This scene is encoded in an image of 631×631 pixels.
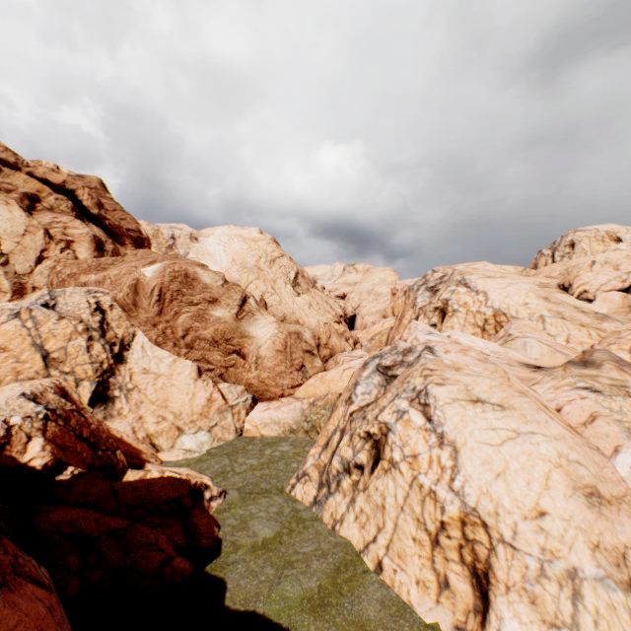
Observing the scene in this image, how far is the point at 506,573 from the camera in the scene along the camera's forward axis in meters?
8.03

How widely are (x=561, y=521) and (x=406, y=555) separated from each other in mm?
4358

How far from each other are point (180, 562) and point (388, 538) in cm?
660

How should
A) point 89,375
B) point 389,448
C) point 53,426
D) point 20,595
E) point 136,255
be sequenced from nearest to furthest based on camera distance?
point 20,595
point 389,448
point 53,426
point 89,375
point 136,255

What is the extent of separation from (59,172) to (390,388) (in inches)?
2023

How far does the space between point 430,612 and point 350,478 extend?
464 cm

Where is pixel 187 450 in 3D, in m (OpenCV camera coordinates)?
(-8.20, 8.64, 20.27)

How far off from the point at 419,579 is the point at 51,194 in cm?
4631

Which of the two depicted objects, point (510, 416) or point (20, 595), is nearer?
point (20, 595)

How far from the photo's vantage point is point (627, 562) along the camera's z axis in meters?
7.73

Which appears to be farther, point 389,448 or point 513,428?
point 389,448

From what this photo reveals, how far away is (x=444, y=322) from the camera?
111ft

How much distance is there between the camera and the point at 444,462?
9766 mm

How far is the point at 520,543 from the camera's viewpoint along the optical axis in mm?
8148

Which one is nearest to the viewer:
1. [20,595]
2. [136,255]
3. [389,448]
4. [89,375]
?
[20,595]

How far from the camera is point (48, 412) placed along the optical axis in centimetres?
1306

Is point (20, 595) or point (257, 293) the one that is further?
point (257, 293)

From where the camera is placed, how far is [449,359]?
1337 cm

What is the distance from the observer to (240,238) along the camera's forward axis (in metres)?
40.1

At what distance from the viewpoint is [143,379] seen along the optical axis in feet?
76.2

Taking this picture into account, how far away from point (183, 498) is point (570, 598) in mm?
12608

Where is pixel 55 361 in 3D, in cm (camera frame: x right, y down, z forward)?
(-1711, 302, 2078)

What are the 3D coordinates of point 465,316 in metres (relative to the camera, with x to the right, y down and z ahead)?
(15.16, 0.15, 31.81)
